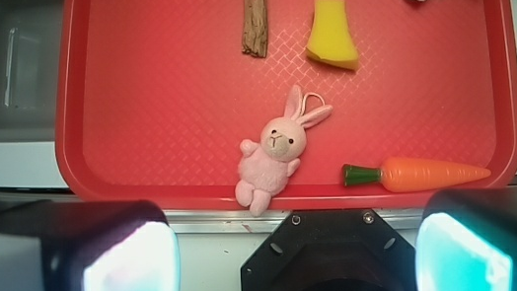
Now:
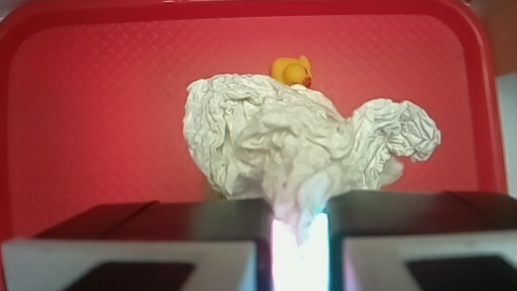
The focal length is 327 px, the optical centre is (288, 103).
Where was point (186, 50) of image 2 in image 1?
out of view
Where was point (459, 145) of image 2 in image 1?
[469, 15]
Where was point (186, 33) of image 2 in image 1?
out of view
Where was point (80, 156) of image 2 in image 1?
[141, 14]
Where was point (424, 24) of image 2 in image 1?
out of view
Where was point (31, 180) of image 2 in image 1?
[99, 34]
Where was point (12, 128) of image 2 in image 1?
out of view
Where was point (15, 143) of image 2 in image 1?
[89, 5]
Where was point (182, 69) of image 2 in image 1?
out of view
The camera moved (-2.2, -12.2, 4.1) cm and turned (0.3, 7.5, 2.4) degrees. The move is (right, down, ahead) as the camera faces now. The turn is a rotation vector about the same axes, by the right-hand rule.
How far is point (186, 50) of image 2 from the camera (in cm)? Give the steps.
In image 1: out of view, so can't triangulate
Depth by eye ≈ 27.2 cm
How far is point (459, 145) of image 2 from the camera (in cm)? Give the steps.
In image 1: (469, 15)
Lens distortion: too large to triangulate
Depth by eye ≈ 27.4 cm
